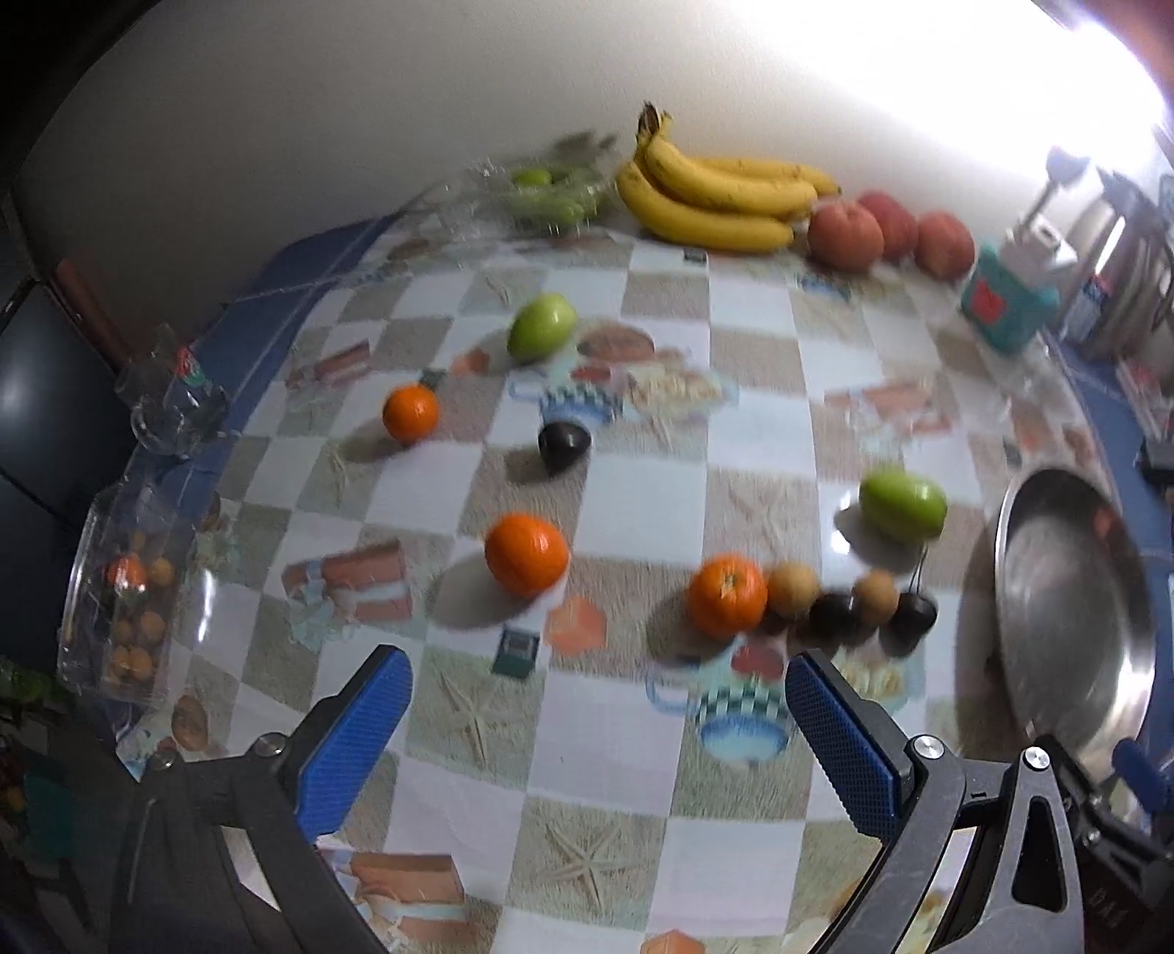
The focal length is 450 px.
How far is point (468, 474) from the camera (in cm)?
26.4
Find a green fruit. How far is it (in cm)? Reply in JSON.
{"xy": [902, 505], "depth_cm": 19.8}
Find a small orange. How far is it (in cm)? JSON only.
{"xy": [527, 555], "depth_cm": 19.9}
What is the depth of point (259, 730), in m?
0.198
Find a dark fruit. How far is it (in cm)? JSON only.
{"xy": [564, 442], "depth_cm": 24.3}
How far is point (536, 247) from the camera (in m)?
0.371
